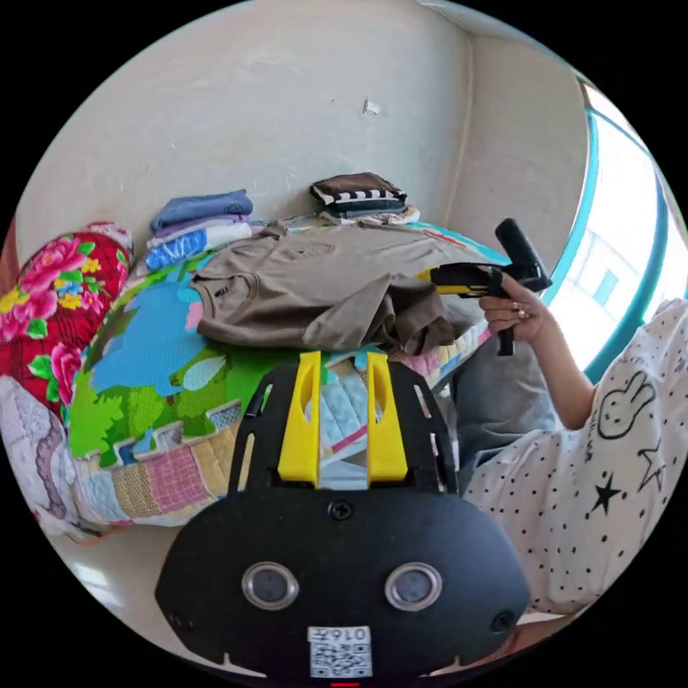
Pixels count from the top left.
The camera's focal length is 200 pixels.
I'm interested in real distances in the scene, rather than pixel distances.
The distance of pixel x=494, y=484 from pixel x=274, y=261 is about 728 mm.
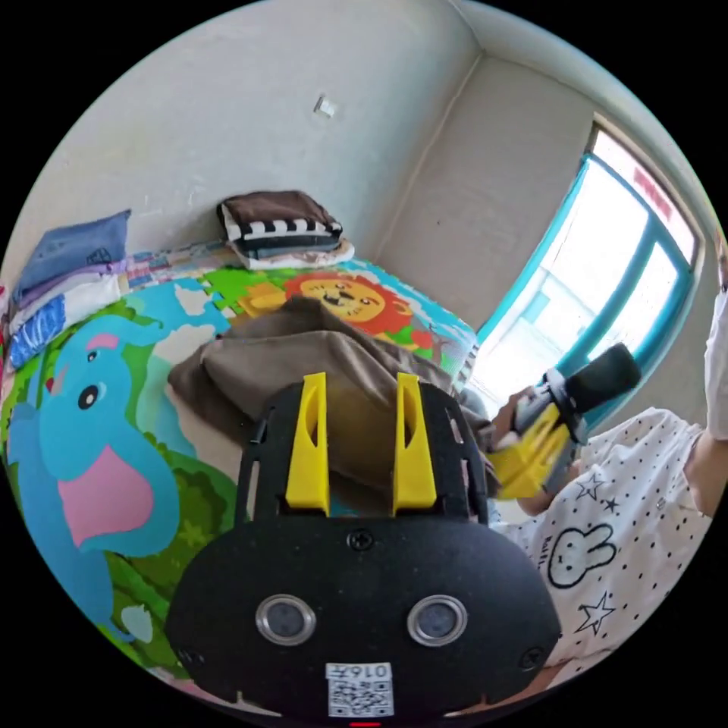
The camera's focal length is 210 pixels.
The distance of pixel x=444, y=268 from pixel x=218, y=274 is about 1730 mm.
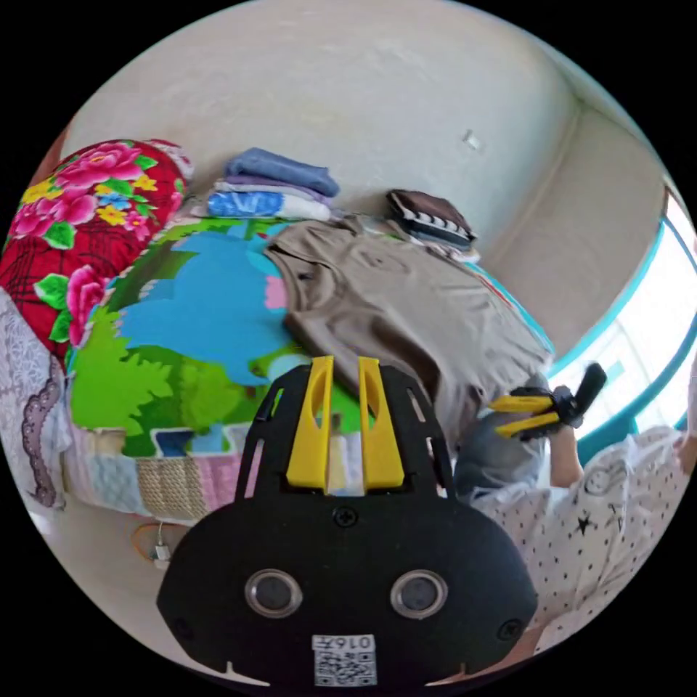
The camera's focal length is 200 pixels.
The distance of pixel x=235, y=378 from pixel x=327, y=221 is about 691 mm.
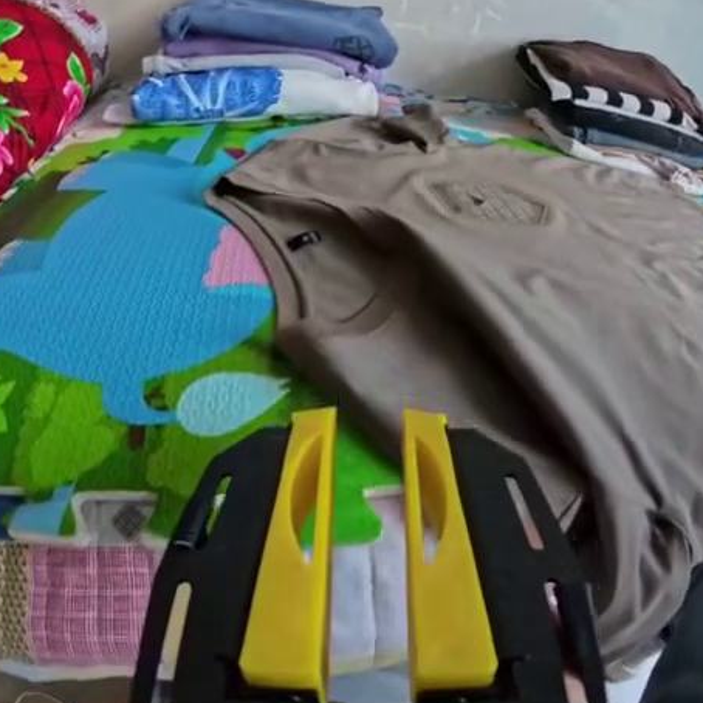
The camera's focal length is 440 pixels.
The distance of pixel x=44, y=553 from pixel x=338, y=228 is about 375 mm.
